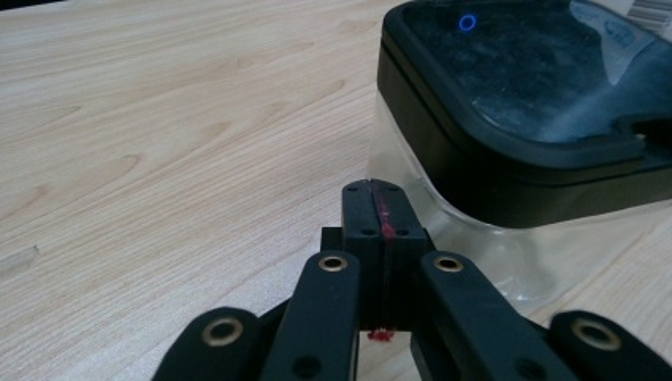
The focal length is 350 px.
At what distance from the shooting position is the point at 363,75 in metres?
0.240

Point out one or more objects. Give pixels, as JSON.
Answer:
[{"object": "jar", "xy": [509, 119]}]

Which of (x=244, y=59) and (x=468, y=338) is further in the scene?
(x=244, y=59)

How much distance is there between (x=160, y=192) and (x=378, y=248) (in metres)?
0.127

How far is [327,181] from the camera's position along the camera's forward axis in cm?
17.3

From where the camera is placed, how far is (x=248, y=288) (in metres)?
0.135

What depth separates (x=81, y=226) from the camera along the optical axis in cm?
15.1

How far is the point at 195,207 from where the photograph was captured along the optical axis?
160 millimetres

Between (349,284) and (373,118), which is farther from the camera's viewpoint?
(373,118)

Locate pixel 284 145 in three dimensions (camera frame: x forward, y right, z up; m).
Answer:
(0.190, -0.029, 0.025)

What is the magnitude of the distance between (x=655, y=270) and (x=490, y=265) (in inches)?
3.06

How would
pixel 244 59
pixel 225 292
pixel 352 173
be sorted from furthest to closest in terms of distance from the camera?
pixel 244 59 → pixel 352 173 → pixel 225 292

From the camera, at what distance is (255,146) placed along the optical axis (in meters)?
0.188

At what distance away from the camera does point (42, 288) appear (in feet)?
0.431

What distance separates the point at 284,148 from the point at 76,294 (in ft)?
0.364

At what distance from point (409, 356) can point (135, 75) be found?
238 mm

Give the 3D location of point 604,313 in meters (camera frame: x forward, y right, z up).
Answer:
(0.133, 0.104, -0.048)

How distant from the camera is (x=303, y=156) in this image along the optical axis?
185mm
